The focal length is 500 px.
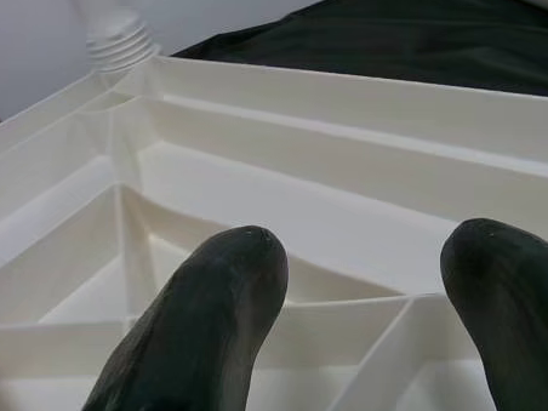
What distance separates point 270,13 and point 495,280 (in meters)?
0.454

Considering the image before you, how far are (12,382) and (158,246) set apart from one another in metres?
0.080

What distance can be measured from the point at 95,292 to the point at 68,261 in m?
0.023

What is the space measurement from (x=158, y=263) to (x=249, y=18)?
12.77 inches

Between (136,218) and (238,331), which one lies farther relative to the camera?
(136,218)

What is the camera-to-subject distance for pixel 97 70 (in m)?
0.399

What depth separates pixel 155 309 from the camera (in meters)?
0.069

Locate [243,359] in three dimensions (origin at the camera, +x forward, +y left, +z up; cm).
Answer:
(7.4, 0.5, -2.3)

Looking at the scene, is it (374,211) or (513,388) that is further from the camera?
(374,211)

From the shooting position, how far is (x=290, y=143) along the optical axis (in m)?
0.253

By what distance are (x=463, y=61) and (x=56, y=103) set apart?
28.0 cm

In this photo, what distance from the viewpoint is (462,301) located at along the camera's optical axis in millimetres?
91

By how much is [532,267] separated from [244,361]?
45mm

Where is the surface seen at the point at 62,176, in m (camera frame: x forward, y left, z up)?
(0.321, 0.131, 0.018)

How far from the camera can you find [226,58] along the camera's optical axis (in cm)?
43.2

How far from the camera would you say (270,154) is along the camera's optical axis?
263mm

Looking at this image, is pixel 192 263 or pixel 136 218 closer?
pixel 192 263

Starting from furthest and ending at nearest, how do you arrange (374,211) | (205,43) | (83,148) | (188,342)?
(205,43) > (83,148) > (374,211) > (188,342)

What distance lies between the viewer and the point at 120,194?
264 millimetres

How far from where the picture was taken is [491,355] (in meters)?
0.079

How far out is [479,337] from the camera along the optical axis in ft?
0.280

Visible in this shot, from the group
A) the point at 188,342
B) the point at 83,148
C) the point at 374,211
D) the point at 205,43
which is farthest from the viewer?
the point at 205,43

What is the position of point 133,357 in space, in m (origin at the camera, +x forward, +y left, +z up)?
(0.063, 0.017, -0.019)
